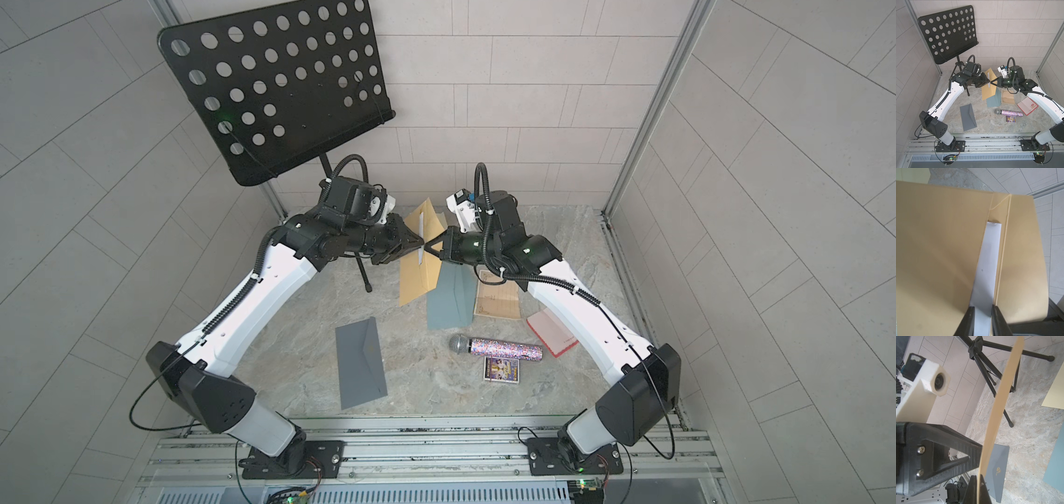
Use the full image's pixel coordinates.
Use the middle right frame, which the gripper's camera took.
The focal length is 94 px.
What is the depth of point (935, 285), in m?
0.097
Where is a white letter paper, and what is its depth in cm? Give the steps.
Location: (987, 262)
Endpoints: (974, 278), (995, 280)
Size in the image = sqrt((995 - 974)^2 + (280 - 278)^2) = 21 px
Physical size: about 2.0 cm
Distance from the camera = focal length * physical size / size in the image = 94 * 2.0 / 21 = 9.0 cm
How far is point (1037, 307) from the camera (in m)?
0.101
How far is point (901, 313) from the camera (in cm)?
10.2
